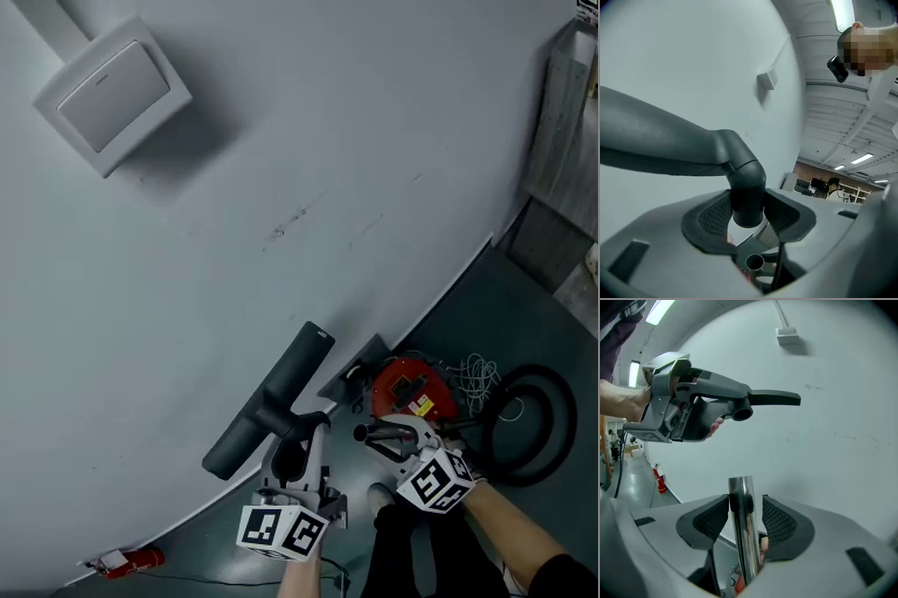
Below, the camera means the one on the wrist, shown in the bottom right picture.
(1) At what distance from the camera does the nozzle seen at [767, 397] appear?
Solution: 14.7cm
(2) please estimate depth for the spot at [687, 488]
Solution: 61.8cm
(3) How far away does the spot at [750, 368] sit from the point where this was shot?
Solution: 30.1cm
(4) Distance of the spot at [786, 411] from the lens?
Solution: 27.8cm
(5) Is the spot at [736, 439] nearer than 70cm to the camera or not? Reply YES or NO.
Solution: YES
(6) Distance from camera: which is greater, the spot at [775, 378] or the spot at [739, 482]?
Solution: The spot at [775, 378]
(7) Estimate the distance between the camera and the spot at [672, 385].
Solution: 8.6cm
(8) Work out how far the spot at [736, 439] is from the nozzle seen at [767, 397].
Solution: 24.6cm
